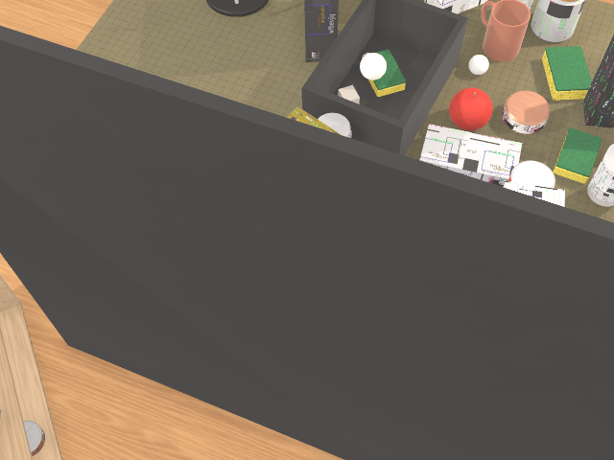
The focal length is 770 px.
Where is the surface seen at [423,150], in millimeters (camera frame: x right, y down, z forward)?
(214, -145, 1423)

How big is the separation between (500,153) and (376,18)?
39.5 cm

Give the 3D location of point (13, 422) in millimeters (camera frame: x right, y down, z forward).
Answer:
(-623, 409, 1648)

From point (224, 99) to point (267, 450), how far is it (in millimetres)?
1250

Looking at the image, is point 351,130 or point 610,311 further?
point 351,130

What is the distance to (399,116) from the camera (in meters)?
1.51

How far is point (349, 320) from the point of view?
1.19 metres

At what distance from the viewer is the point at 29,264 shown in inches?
63.28

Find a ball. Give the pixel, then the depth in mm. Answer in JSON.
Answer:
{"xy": [479, 64], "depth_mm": 1532}

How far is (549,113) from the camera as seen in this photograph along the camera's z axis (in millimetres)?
1472

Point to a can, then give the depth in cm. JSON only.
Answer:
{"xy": [526, 112], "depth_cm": 146.9}

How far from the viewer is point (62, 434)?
1937 millimetres

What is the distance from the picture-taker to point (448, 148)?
142.5cm

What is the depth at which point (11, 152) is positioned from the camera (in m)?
1.18

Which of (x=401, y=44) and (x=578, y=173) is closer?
(x=578, y=173)

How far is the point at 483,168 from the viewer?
55.18 inches

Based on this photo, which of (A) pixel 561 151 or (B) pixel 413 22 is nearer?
(A) pixel 561 151

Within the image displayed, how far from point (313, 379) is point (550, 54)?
796 mm

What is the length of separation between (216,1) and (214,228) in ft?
2.41
